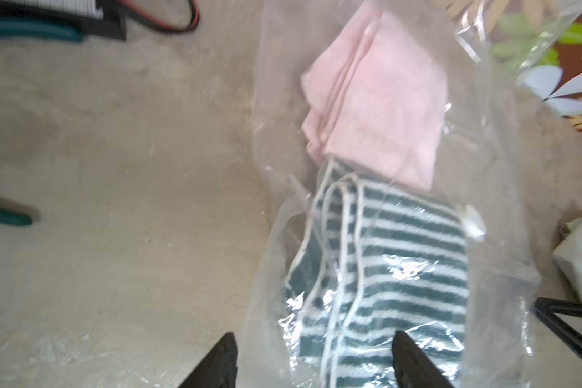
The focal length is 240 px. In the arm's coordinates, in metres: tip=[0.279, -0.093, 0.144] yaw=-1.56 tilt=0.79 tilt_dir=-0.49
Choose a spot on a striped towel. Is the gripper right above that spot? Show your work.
Striped towel: pixel (393, 266)
Spot straight below the gripper: (253, 300)
Gap right in the picture ≈ 0.115 m
Gap up in the picture ≈ 0.028 m
Picture right, in the arm's axes = (cos(yaw), sin(yaw)) = (cos(-1.56), sin(-1.56)) = (0.011, -1.000)
Picture up, in the arm's axes = (-sin(yaw), cos(yaw)) = (1.000, 0.011)
Move = gap right * picture right + gap up * picture up = 0.115 * (0.011, -1.000) + 0.028 * (1.000, 0.011) = (0.029, -0.115) m
Goal = tip + move = (0.279, -0.093) + (0.029, -0.115) = (0.308, -0.208) m
Distance to move = sqrt(0.029^2 + (-0.115)^2) = 0.119 m
Lined up (within 0.02 m)? 0.119 >= 0.02, so no
